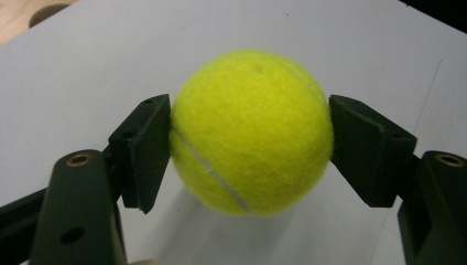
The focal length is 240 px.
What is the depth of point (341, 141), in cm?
9.4
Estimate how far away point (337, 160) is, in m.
0.10
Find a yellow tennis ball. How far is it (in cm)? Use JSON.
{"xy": [251, 133], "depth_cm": 6.5}
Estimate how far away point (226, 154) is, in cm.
6.7
